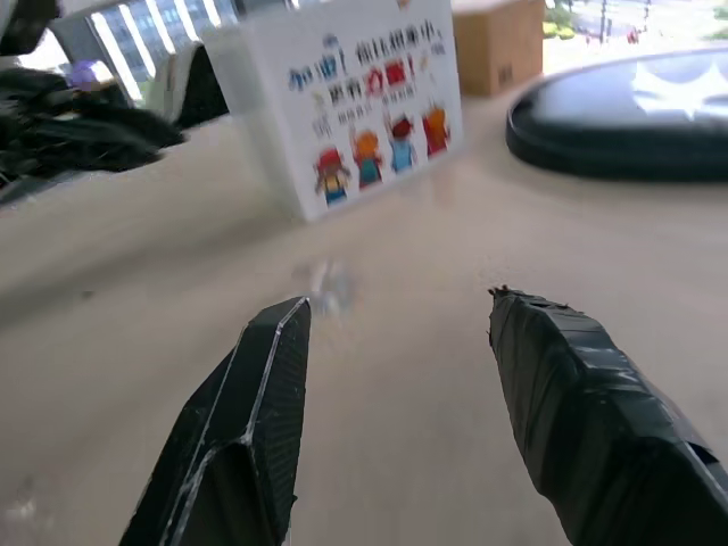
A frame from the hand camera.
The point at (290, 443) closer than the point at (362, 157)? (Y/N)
Y
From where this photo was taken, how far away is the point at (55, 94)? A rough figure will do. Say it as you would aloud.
twenty-eight centimetres
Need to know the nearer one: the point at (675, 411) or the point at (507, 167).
the point at (675, 411)
